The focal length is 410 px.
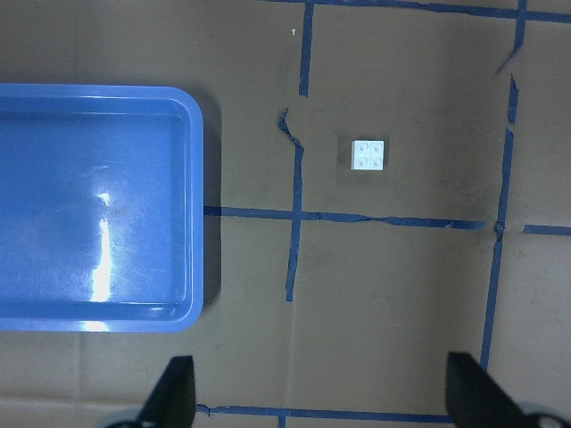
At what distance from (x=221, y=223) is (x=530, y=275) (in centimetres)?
37.1

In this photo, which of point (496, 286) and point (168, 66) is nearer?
point (168, 66)

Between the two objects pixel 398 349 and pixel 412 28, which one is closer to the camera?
pixel 412 28

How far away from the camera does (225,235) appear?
0.476 metres

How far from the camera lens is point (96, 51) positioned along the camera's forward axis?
0.454m

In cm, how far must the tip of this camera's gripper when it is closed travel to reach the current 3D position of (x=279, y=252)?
32.1

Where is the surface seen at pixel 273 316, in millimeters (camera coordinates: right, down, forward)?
(-21, 125, 487)

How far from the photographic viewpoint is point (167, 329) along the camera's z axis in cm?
45.2

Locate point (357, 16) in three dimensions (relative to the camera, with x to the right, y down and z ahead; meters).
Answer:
(0.074, -0.216, 0.457)

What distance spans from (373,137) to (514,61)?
7.15 inches

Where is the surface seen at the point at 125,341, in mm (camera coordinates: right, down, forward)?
(-195, 154, 486)

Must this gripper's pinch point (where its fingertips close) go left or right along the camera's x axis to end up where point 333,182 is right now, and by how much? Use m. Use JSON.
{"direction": "right", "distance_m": 0.038}

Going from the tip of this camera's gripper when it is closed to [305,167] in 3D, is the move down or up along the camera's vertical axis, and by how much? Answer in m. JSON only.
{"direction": "up", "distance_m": 0.110}

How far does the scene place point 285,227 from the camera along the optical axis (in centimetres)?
47.7

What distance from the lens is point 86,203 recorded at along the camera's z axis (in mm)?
468

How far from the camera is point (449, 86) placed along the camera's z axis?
0.467m

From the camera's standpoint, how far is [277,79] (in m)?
0.461

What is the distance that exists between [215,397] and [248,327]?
95 mm

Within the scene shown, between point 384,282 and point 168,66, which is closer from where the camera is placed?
point 168,66

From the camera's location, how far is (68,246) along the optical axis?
47.2 centimetres

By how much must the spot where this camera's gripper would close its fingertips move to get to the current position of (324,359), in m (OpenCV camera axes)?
(0.029, 0.118, 0.334)

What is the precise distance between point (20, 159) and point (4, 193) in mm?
43

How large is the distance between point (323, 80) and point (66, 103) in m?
0.279

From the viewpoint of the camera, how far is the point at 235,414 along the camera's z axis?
0.498m

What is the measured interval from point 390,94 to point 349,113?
0.167 ft
